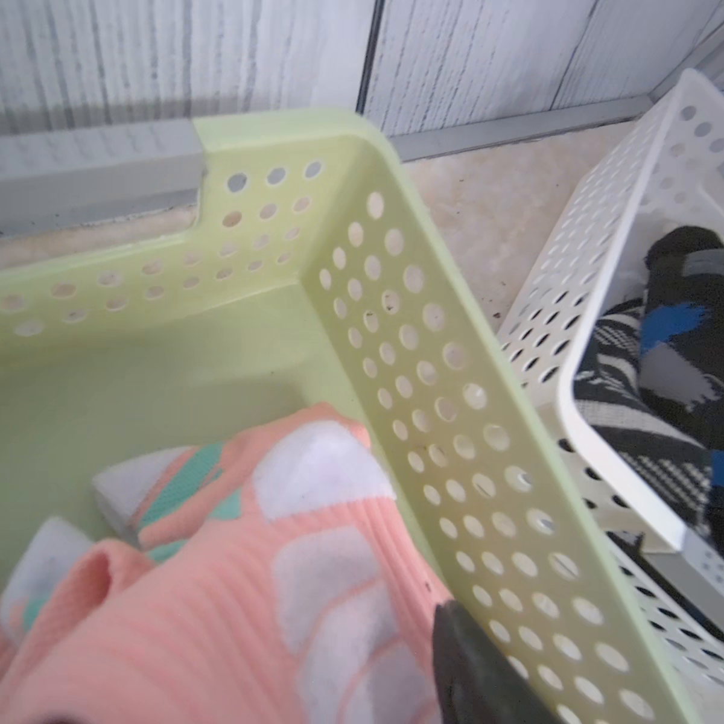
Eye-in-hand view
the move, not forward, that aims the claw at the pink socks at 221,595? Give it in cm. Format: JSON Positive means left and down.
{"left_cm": 2.1, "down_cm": -0.9}

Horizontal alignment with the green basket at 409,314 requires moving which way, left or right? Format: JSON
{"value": "right"}

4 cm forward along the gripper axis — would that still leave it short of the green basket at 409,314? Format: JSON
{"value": true}

